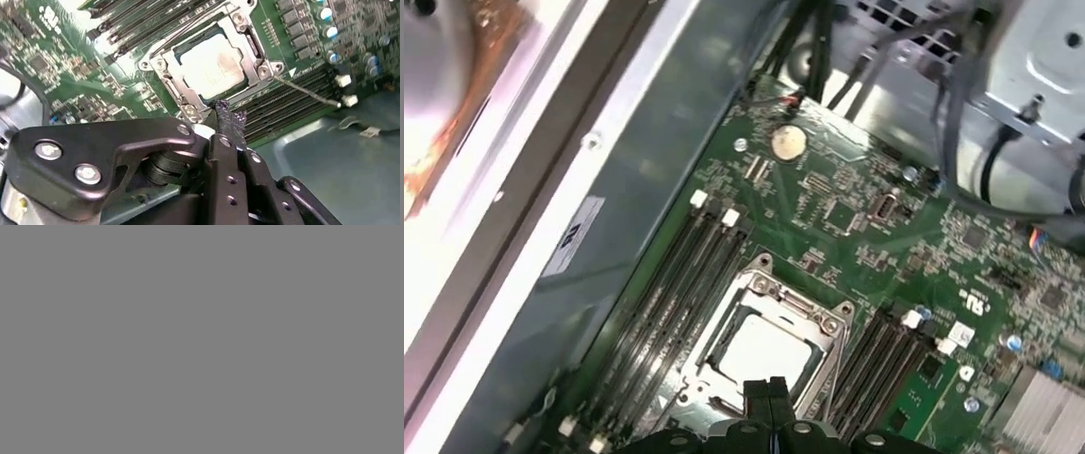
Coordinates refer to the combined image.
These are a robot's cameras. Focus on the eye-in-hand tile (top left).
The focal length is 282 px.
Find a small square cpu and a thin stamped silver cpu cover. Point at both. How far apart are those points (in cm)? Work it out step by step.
Small square cpu: at (213, 67), depth ≈ 22.1 cm
Thin stamped silver cpu cover: at (258, 45), depth ≈ 21.4 cm
Gap across the image ≈ 3.7 cm
Depth gap = 22.1 - 21.4 = 0.7 cm
Distance = √(gap across the image² + depth gap²) = √(3.7² + 0.7²) = 3.8 cm
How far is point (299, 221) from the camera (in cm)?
8.7
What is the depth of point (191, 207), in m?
0.082
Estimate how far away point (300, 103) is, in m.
0.245
